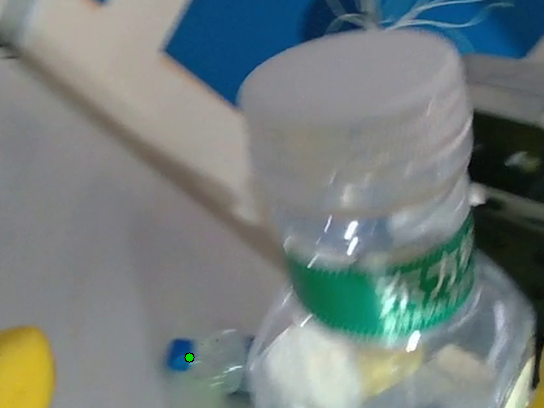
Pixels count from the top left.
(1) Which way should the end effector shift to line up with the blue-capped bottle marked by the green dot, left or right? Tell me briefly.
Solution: That's left.
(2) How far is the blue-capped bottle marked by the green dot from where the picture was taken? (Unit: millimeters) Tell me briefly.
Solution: 496 mm from the camera.
